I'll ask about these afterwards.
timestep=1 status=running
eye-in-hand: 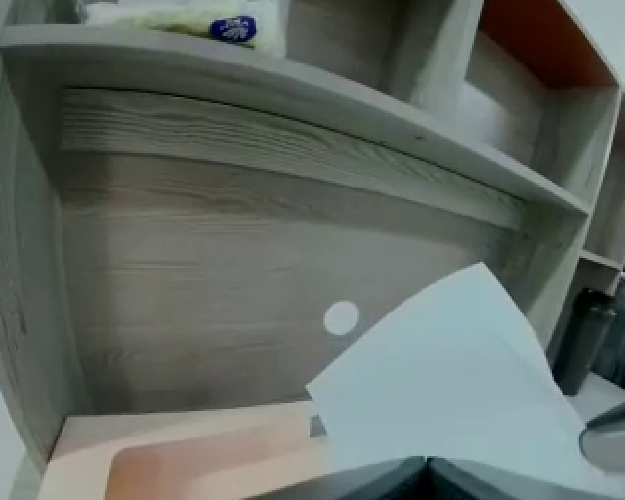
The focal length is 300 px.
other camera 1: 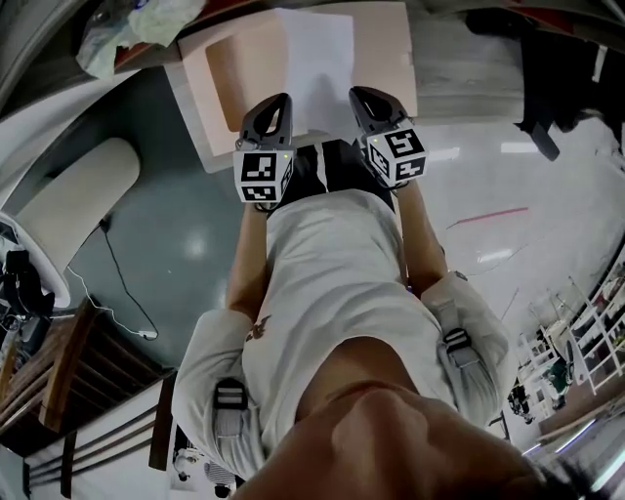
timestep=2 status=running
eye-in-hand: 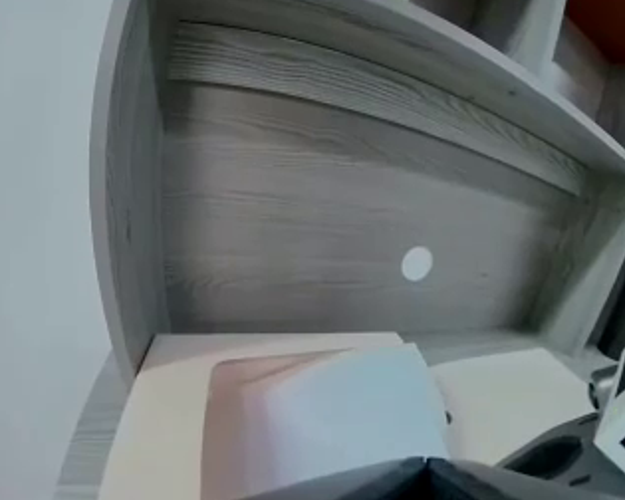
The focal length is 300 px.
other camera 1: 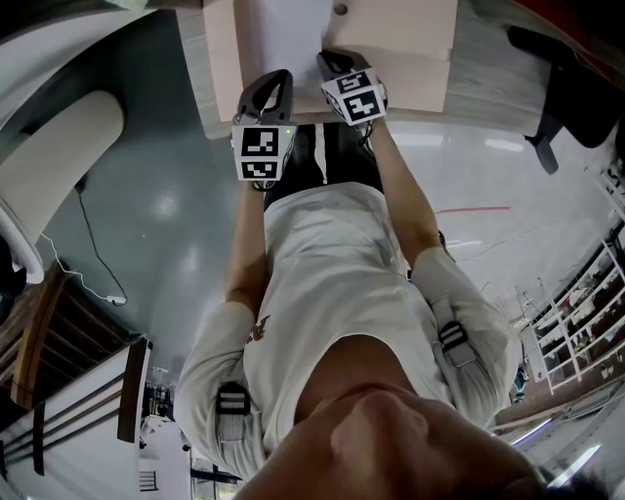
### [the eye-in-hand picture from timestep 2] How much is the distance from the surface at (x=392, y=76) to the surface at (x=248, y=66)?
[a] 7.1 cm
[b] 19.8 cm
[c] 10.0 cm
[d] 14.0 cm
[d] 14.0 cm

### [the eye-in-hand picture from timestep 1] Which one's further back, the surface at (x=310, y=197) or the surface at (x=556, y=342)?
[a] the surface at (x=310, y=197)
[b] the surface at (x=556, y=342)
[b] the surface at (x=556, y=342)

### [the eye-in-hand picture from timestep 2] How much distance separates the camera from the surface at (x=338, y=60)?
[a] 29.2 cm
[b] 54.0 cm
[a] 29.2 cm

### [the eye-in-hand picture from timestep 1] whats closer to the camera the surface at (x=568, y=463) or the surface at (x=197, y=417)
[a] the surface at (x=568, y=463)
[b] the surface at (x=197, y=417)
[a] the surface at (x=568, y=463)

